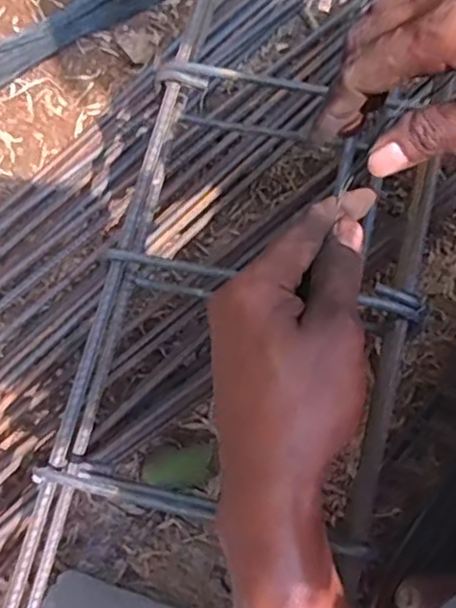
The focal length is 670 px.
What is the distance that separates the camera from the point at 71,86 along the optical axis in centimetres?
79.2

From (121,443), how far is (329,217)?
469 millimetres

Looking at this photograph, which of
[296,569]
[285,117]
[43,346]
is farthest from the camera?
[285,117]

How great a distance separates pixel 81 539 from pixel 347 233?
0.537 metres

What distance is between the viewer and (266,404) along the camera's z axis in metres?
0.294

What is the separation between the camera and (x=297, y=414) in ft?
0.948

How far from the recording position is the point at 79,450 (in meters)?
0.545

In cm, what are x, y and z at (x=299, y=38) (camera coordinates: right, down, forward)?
(9.0, -33.4, 84.1)

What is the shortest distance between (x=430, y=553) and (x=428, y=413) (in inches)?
5.68

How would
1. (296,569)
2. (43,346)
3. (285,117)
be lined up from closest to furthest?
1. (296,569)
2. (43,346)
3. (285,117)

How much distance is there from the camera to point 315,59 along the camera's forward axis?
0.826 m

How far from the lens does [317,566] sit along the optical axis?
0.942 feet

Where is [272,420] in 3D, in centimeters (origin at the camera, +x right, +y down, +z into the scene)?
(1.9, 5.0, 29.0)

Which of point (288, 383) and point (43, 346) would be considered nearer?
point (288, 383)

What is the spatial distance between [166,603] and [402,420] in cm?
31.9

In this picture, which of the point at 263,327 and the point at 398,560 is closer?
the point at 263,327

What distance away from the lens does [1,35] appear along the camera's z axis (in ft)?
2.489

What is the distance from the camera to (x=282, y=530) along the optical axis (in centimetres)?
28.2

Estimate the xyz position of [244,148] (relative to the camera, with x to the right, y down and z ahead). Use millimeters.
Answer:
(19, -173, 745)

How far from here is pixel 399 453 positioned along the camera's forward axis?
741mm

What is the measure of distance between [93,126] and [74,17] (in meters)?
0.128

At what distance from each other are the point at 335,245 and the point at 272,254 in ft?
0.129

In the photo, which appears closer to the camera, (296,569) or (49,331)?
(296,569)
